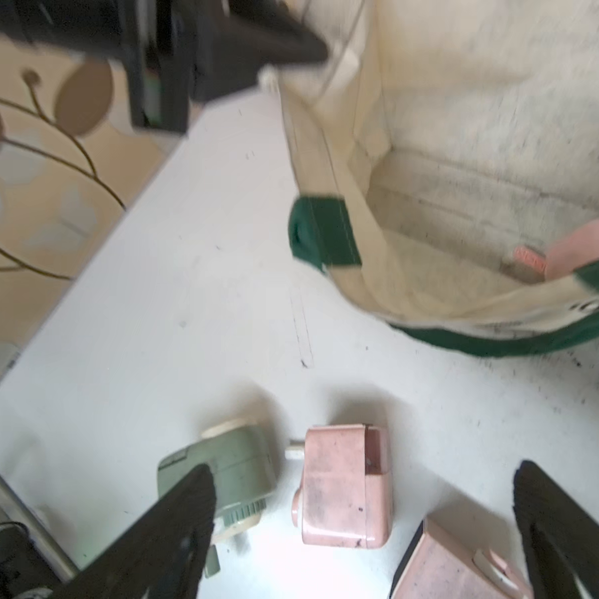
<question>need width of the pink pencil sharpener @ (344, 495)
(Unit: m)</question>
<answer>0.071 metres</answer>
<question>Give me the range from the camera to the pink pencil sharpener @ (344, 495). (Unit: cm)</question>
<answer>24.7 centimetres</answer>
